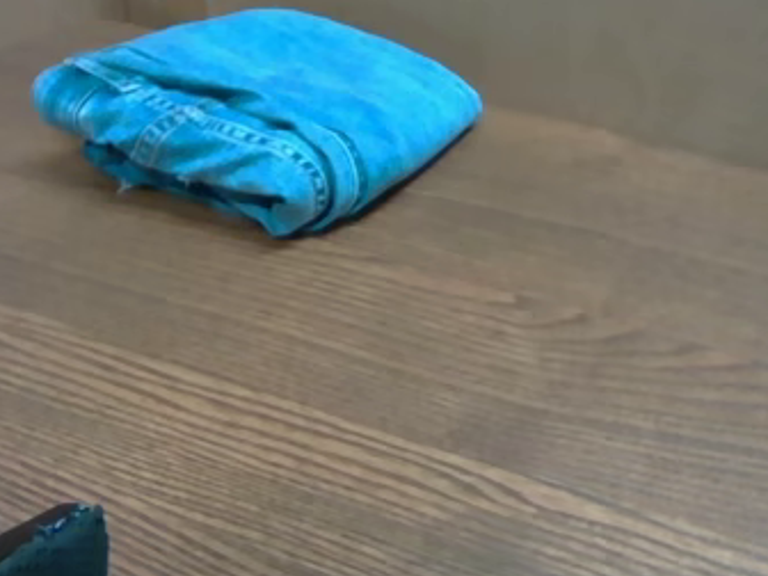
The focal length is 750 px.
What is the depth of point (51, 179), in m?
0.460
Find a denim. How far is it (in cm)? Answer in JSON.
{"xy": [259, 110], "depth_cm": 42.6}
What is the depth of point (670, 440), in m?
0.336
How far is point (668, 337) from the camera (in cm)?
39.8
